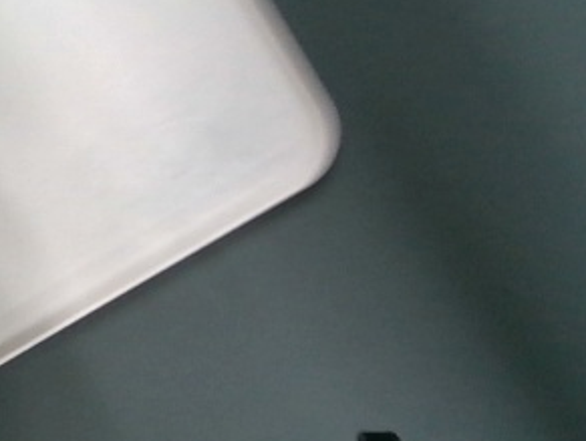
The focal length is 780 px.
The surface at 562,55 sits 0.474 m from the camera.
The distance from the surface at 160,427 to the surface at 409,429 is 0.143 m.
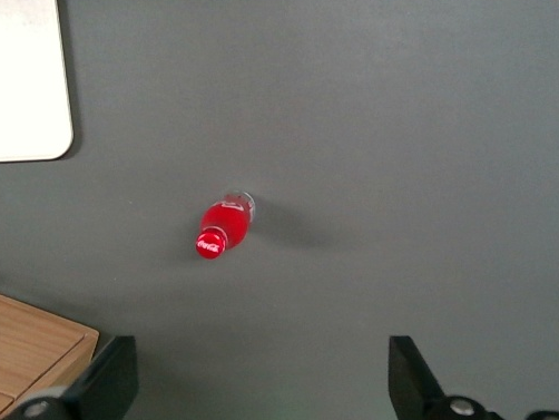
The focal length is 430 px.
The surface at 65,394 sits 0.111 m from the camera.
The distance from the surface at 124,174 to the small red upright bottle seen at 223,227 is 0.227 m.
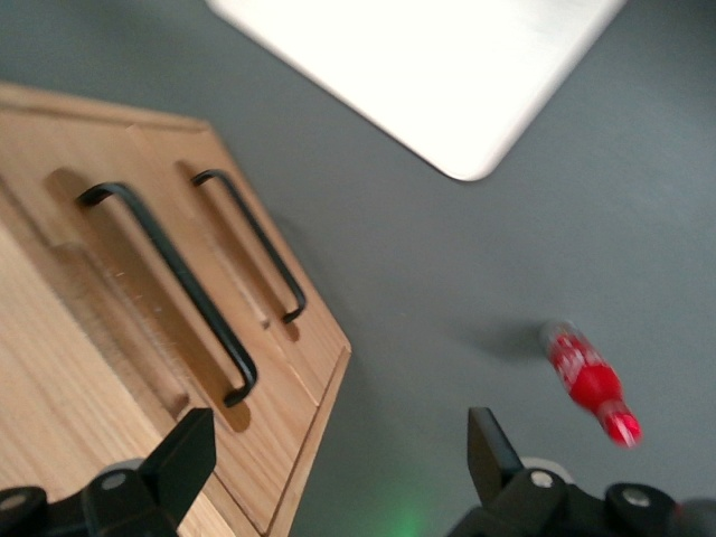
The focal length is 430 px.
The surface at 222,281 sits 0.378 m from the camera.
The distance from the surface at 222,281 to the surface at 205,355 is 0.090 m.
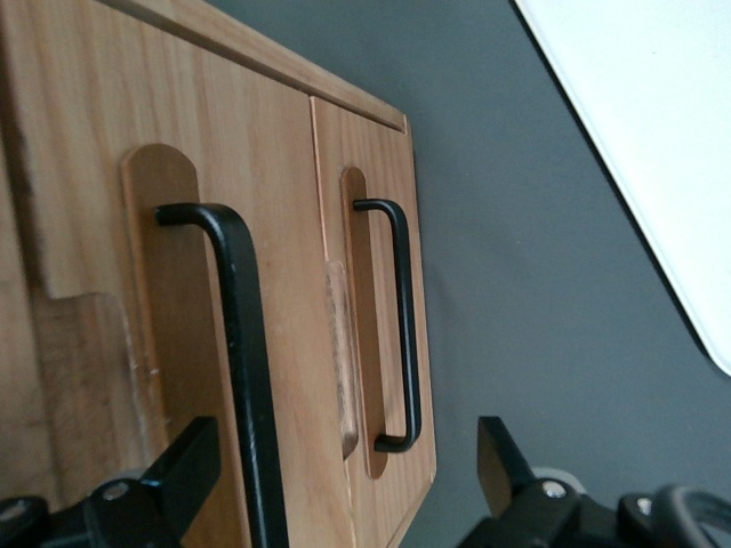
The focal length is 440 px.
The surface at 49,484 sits 0.120 m from the camera.
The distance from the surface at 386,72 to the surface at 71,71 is 0.314 m.
